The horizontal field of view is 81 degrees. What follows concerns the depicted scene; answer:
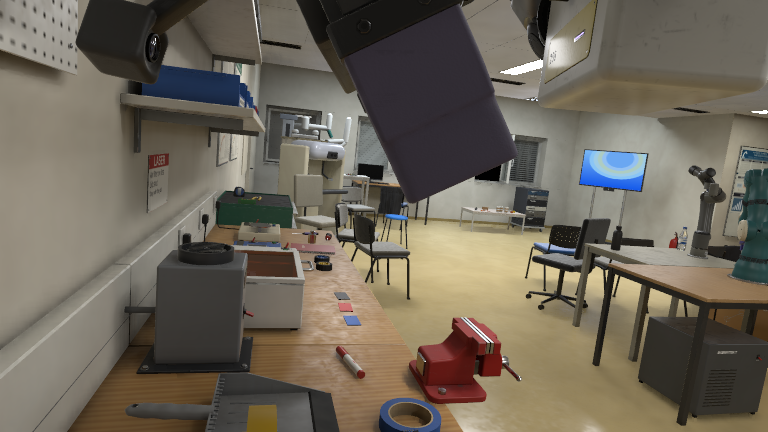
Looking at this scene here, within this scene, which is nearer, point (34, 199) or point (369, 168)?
point (34, 199)

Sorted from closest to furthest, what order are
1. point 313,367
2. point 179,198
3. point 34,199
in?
point 34,199 < point 313,367 < point 179,198

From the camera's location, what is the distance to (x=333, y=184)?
6.574 meters

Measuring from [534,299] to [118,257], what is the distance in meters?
4.379

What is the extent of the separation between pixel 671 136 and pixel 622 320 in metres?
5.238

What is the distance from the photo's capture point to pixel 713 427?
8.467 ft

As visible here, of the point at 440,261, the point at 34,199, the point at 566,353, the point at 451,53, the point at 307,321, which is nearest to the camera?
the point at 451,53

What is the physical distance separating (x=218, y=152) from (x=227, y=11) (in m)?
1.360

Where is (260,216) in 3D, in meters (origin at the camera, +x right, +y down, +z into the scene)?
(-0.741, 0.003, 2.725)

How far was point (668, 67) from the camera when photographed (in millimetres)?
488

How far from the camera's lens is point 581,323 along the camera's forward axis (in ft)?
13.596

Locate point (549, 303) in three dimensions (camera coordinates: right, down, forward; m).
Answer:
(1.701, 0.899, 4.667)

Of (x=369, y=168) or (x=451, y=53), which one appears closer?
(x=451, y=53)

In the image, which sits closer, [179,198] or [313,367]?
[313,367]

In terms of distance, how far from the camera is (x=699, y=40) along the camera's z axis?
481 millimetres

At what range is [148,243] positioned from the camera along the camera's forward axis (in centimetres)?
120.6

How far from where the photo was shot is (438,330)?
3625 millimetres

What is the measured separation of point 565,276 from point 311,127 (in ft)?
15.562

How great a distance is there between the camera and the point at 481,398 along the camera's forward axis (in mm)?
936

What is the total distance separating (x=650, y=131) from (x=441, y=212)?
4305 millimetres

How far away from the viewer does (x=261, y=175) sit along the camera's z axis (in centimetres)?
904.5

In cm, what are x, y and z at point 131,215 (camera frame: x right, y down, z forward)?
(-62.3, -0.1, 112.0)

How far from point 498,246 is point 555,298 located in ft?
10.279
